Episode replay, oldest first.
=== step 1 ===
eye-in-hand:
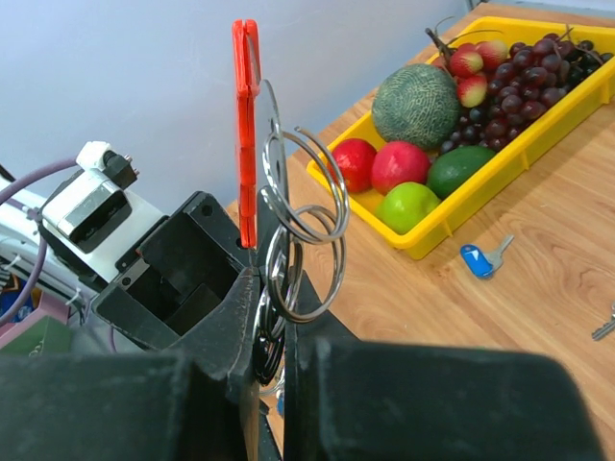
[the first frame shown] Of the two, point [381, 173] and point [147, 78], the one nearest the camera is point [381, 173].
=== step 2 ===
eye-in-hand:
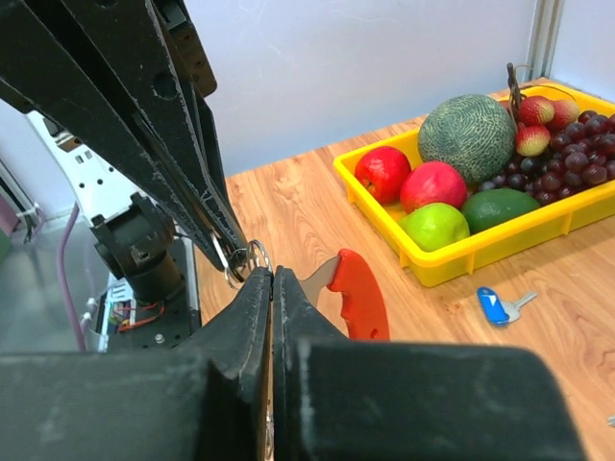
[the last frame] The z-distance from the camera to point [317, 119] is 786 millimetres.
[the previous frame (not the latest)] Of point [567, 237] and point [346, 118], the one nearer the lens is point [567, 237].
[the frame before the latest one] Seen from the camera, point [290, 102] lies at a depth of 800 millimetres.
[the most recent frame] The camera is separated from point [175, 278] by 521 millimetres.
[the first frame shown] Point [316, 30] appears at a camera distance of 748 millimetres.
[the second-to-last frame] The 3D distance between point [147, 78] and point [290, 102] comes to 267 millimetres.
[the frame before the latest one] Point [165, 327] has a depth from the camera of 242 millimetres.
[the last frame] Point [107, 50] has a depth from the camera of 116 millimetres.
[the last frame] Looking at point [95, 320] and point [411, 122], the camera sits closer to point [95, 320].
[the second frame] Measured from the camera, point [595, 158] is 477 millimetres away.
